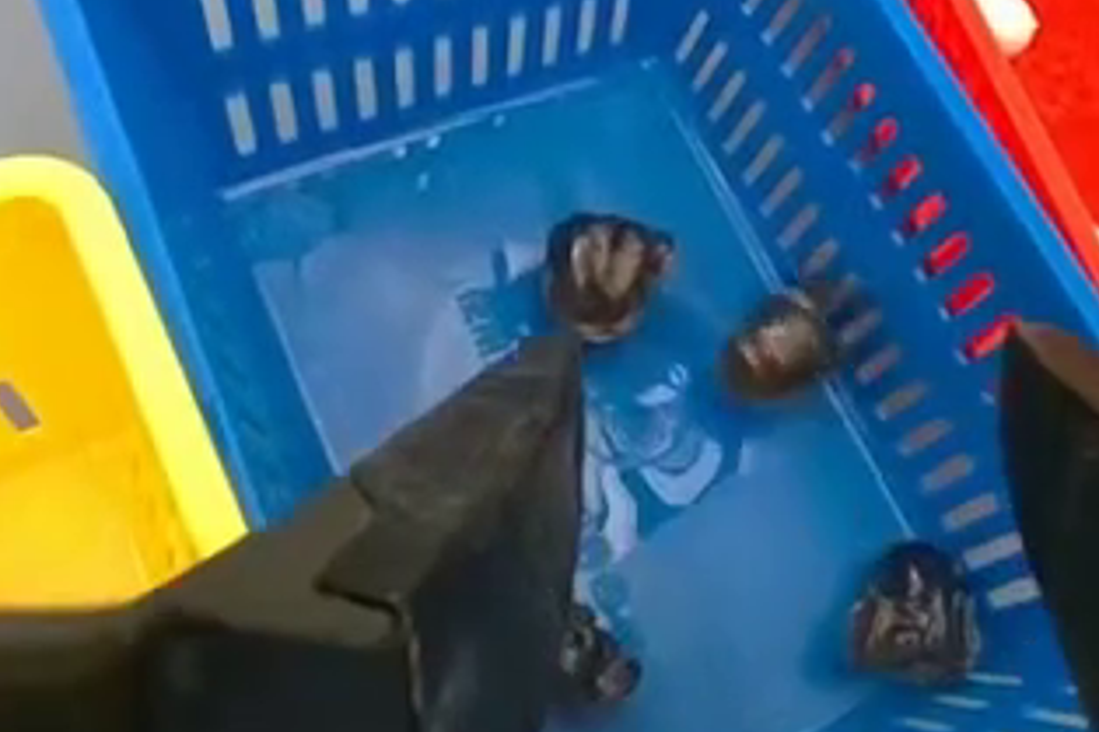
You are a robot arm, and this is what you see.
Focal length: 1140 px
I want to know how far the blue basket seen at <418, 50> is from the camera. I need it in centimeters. 19.1 cm
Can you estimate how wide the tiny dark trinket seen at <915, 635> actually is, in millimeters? 18 mm
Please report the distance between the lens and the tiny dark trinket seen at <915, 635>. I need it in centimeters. 17.1 cm
